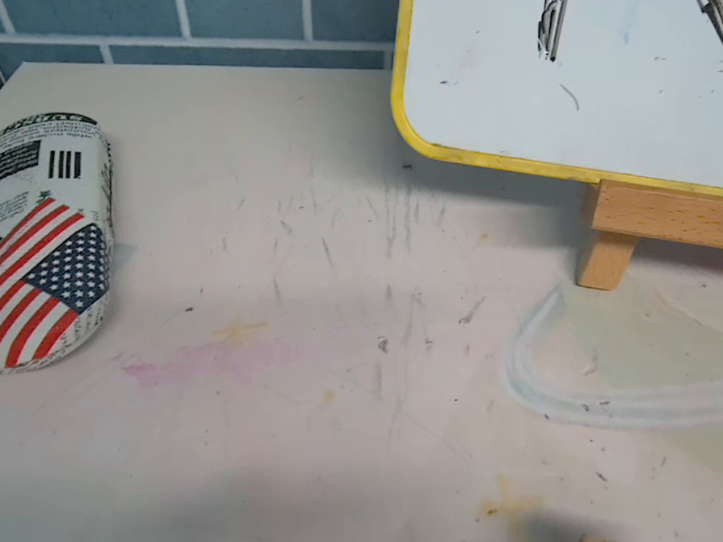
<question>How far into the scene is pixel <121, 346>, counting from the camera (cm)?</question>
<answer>24.0 cm</answer>
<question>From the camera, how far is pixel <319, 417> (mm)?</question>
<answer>214 mm</answer>
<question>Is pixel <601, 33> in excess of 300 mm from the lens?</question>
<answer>no</answer>
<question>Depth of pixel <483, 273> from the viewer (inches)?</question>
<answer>10.4 in</answer>
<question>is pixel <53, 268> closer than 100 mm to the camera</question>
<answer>no</answer>
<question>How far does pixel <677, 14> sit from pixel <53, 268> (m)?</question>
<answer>0.268 m</answer>
